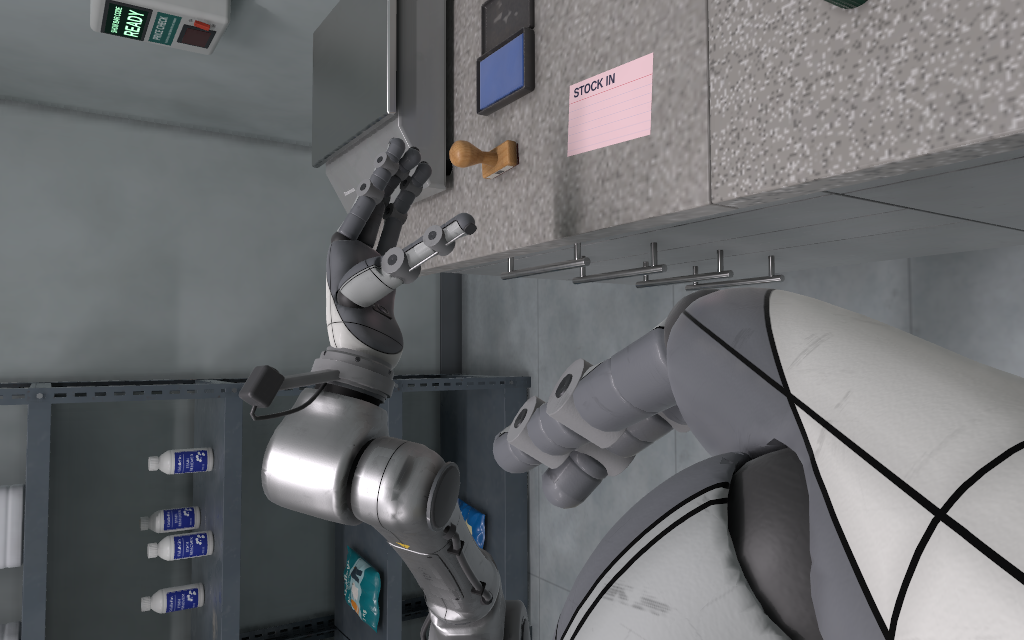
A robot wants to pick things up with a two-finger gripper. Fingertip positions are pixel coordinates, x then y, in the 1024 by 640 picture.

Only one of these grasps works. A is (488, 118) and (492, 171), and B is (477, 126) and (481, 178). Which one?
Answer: B

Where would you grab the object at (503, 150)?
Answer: [[472, 137], [475, 177]]

